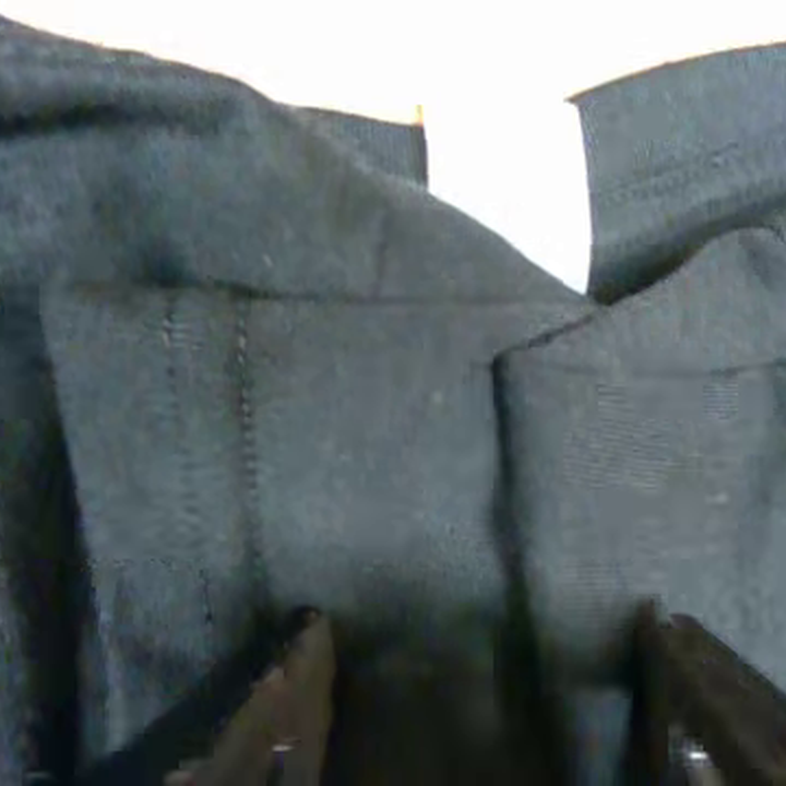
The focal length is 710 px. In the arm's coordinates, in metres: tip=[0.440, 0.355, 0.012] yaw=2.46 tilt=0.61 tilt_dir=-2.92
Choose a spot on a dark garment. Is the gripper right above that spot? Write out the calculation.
Dark garment: pixel (210, 396)
Spot straight below the gripper: (485, 650)
Gap right in the picture ≈ -0.035 m
Gap up in the picture ≈ 0.033 m
Picture right, in the arm's axes = (cos(yaw), sin(yaw)) = (cos(2.46), sin(2.46)) = (-0.777, 0.630)
Picture up, in the arm's axes = (-sin(yaw), cos(yaw)) = (-0.630, -0.777)
Move = gap right × picture right + gap up × picture up = -0.035 × (-0.777, 0.630) + 0.033 × (-0.630, -0.777) = (0.006, -0.048) m
New position = tip + move = (0.440, 0.355) + (0.006, -0.048) = (0.446, 0.307) m
Distance to move = √(0.006² + (-0.048)²) = 0.048 m
Lined up (within 0.02 m)? 0.048 ≥ 0.02, so no
